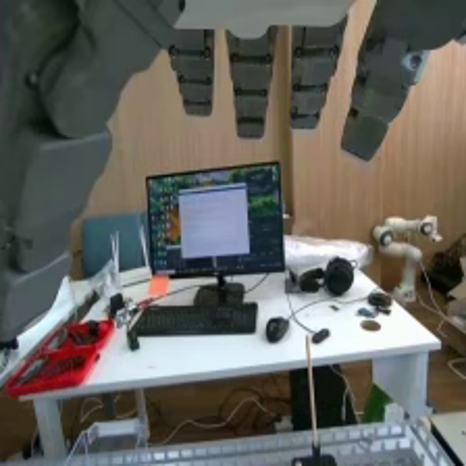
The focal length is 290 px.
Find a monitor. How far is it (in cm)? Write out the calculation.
Location: (221, 223)
Endpoints: (151, 237), (282, 230)
Apparent span = √((282 − 151)² + (237 − 230)²) = 131 px
Real span ≈ 53.1 cm
Depth = focal length × real span / apparent span = 290 × 53.1 / 131 = 117.5 cm
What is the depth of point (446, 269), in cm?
282.6
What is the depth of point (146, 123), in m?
2.628
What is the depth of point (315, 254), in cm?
118.6
